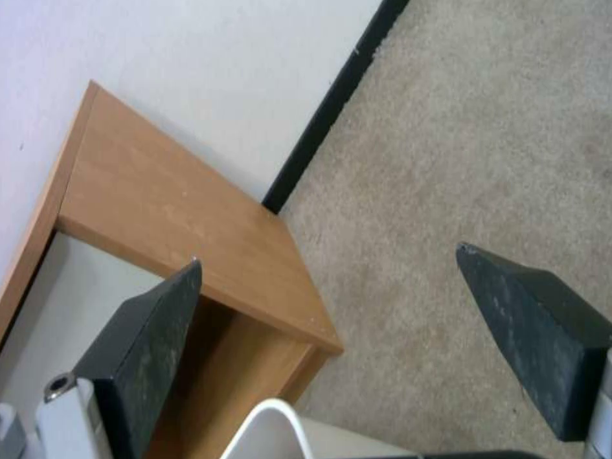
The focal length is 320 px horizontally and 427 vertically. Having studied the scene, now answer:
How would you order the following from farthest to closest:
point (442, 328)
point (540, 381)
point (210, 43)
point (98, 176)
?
point (210, 43) → point (442, 328) → point (98, 176) → point (540, 381)

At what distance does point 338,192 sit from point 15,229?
0.641 metres

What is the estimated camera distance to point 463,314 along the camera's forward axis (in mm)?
440

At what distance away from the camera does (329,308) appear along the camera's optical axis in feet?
1.980

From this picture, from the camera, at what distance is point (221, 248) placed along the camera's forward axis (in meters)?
0.467

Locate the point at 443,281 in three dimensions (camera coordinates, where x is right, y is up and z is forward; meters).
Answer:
(0.206, -0.059, 0.472)

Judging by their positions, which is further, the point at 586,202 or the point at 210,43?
the point at 210,43

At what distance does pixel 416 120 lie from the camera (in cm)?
61.2

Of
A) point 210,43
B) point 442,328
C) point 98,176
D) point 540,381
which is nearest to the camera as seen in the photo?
point 540,381

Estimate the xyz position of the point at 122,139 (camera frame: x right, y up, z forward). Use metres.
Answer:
(-0.272, 0.100, 0.466)

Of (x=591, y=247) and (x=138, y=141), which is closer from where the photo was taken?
(x=591, y=247)

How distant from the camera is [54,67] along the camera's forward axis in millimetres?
533

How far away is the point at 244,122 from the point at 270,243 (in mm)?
234

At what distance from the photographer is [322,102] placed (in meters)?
0.776

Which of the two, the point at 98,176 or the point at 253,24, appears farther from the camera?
the point at 253,24

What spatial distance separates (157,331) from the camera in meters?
0.091

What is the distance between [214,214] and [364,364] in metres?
0.311

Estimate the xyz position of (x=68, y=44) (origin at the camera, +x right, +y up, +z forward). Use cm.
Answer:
(-40.2, 23.5, 53.0)

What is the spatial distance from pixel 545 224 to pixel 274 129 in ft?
1.802

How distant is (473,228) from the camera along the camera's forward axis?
0.467 metres

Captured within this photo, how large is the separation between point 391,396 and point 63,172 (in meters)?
0.470

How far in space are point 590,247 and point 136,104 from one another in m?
0.732

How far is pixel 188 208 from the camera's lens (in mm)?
476
